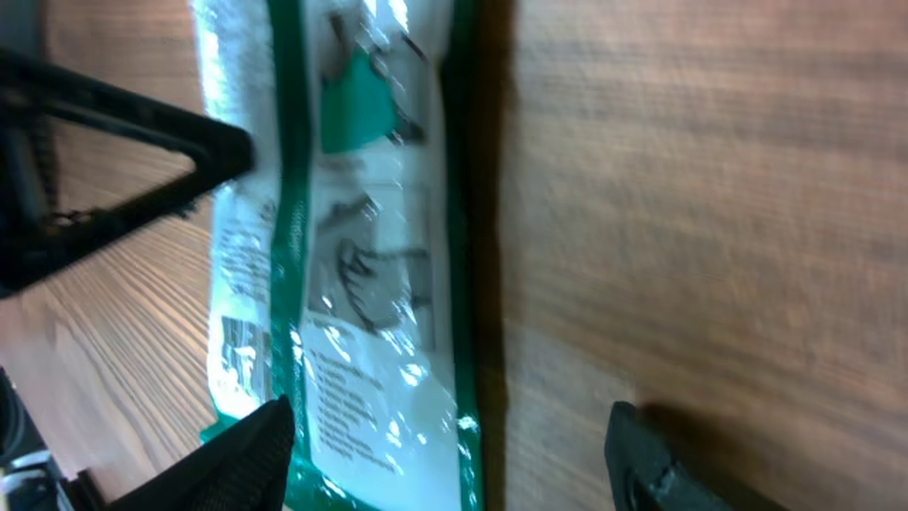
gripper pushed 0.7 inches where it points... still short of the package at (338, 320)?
yes

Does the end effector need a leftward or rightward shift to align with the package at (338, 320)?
left

